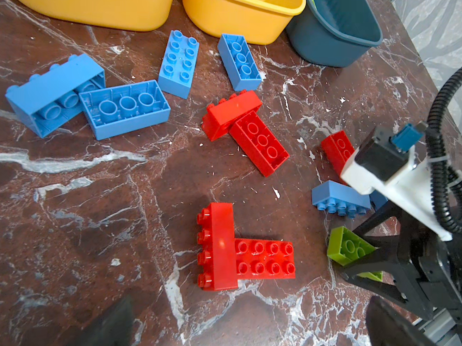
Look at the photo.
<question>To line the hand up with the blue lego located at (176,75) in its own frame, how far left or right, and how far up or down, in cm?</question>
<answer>left by 7.1 cm, up by 6.5 cm</answer>
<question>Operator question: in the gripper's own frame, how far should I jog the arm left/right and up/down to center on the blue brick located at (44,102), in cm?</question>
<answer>left by 14.3 cm, up by 5.6 cm</answer>
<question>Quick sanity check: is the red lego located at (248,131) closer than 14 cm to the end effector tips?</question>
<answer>nope</answer>
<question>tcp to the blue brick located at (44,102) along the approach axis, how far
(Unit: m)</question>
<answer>0.113 m</answer>
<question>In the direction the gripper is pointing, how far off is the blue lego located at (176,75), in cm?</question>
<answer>19.8 cm</answer>
